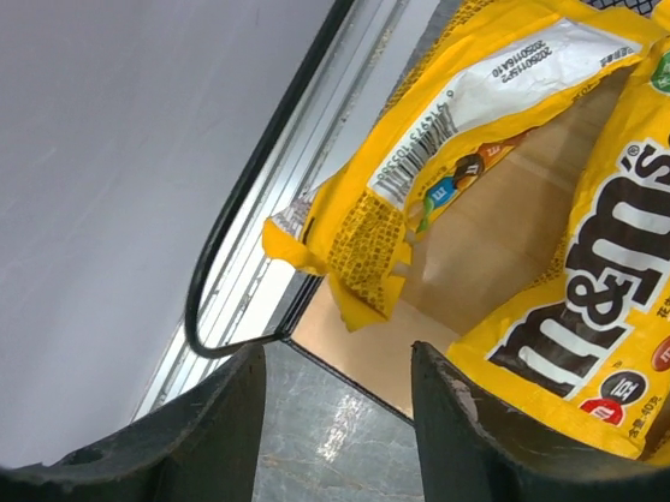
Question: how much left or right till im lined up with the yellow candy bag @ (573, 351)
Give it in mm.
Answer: 67 right

